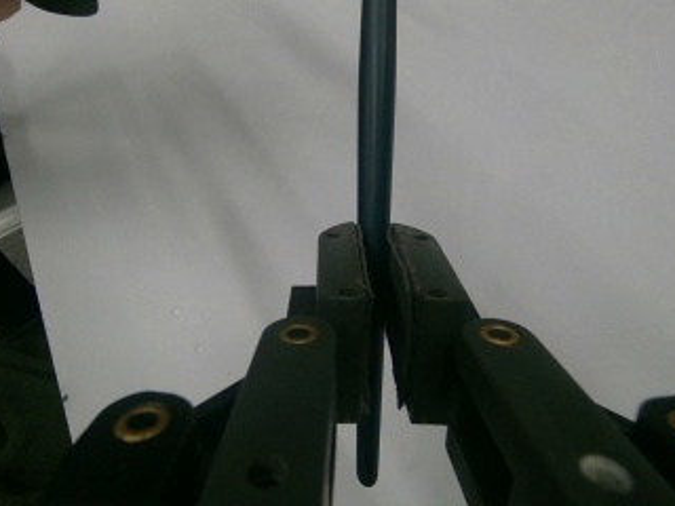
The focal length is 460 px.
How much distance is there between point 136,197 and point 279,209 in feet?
0.262

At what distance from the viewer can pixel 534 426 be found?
52mm

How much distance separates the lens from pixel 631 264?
169 mm

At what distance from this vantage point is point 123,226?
22.5 cm

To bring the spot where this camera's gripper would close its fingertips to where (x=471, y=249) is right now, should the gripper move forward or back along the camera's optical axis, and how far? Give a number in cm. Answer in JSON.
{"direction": "forward", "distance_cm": 7.2}

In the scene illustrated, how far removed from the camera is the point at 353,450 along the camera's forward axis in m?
0.153

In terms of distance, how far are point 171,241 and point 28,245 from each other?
81 mm

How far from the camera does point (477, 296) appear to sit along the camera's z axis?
173 millimetres

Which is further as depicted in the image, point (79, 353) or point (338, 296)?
point (79, 353)

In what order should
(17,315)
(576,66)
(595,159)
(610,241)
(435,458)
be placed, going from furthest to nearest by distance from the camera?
(17,315)
(576,66)
(595,159)
(610,241)
(435,458)

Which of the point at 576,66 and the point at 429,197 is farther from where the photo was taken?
the point at 576,66

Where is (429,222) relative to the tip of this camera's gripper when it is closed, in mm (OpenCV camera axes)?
(30, -21, 82)

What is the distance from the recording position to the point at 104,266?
0.699 ft

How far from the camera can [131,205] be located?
231 millimetres

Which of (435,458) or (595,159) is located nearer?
(435,458)

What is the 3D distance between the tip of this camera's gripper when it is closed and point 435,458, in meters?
0.071

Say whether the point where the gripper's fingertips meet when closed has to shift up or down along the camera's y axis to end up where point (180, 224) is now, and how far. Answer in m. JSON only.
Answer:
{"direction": "up", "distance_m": 0.022}

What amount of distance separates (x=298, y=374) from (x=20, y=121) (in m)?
0.317

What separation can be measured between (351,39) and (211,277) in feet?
0.556

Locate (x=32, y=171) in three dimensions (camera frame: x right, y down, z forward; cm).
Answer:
(-17.5, -4.7, 26.0)

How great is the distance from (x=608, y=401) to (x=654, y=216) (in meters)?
0.079

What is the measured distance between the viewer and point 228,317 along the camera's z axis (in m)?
0.187

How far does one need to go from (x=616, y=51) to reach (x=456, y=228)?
135 millimetres

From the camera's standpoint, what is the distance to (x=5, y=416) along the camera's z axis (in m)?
0.280

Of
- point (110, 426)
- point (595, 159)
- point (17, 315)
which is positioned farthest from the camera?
point (17, 315)

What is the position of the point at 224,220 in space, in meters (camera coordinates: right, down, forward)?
(-0.053, -0.015, 0.215)

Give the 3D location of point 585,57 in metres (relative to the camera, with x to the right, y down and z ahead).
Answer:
(0.125, -0.099, 0.231)
